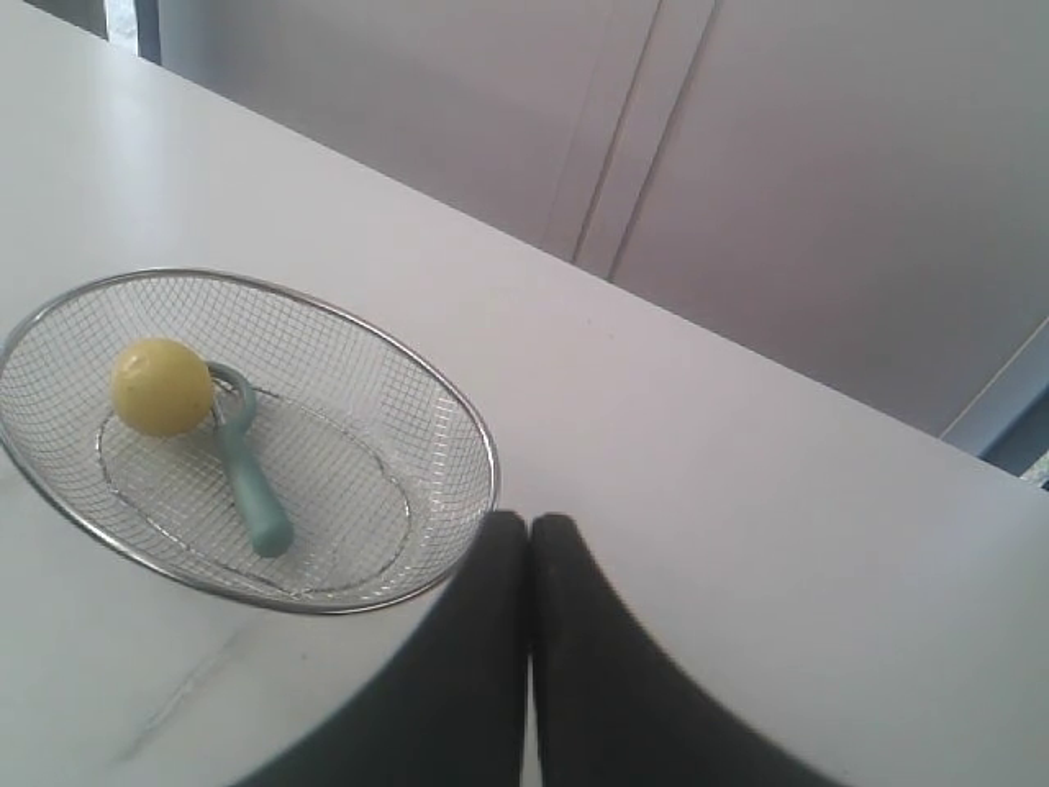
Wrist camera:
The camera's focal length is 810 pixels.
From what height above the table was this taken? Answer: 44.5 centimetres.
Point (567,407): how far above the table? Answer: 0.0 centimetres.
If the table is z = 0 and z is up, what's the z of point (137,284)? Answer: 5.9 centimetres.
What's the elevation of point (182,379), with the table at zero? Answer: 6.0 centimetres.
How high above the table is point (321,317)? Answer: 5.7 centimetres.
